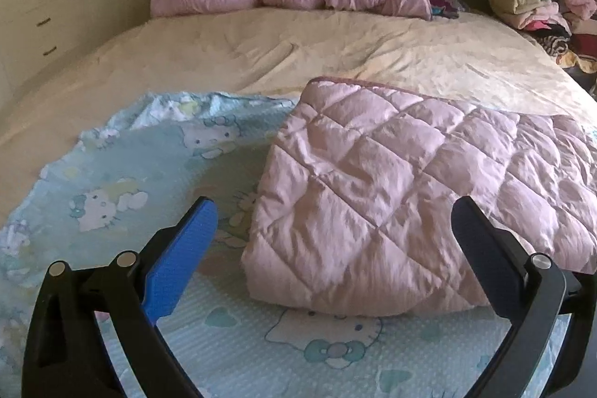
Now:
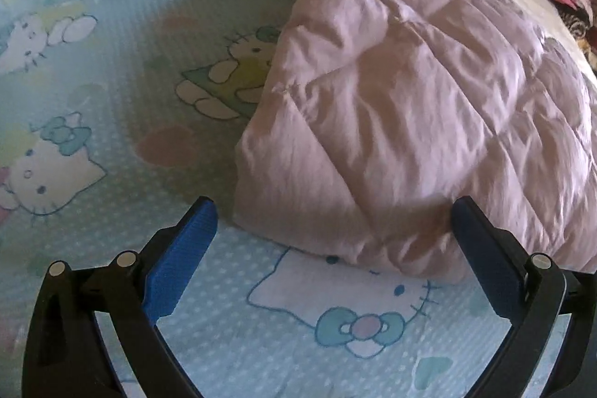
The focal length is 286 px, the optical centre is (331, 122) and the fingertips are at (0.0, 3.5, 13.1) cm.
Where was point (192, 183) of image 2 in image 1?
[228, 283]
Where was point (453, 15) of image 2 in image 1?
[353, 156]
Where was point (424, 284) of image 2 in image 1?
[378, 322]
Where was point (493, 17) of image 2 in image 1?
[388, 143]
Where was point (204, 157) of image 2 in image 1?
[233, 269]
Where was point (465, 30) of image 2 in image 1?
[359, 166]
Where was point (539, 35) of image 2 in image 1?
[446, 125]
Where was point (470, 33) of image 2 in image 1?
[363, 167]
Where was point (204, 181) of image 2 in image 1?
[235, 281]
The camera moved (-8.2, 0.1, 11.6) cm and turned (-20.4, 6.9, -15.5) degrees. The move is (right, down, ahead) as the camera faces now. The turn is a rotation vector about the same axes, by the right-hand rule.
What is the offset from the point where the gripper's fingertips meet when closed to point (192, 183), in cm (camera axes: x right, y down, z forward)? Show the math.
Match in image 1: (228, 283)
Lens distortion: too large to triangulate
Depth ≈ 13.7 cm
Right of the camera ≈ -7.4 cm
Down from the camera ≈ 3.3 cm
From the fingertips = (right, down, depth) − fingertips = (-7.4, 3.3, 13.7) − (0.0, 3.5, 13.1) = (-7.4, -0.2, 0.6) cm
Between the fingers? no
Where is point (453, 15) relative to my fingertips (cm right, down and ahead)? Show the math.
Match in image 1: (353, 156)
Lens distortion: too large to triangulate
Depth ≈ 15.1 cm
Right of the camera ≈ 7.3 cm
Down from the camera ≈ -6.4 cm
From the fingertips = (right, down, depth) − fingertips = (7.3, -6.4, 15.1) − (0.0, 3.5, 13.1) = (7.3, -9.9, 2.0) cm
Between the fingers? no
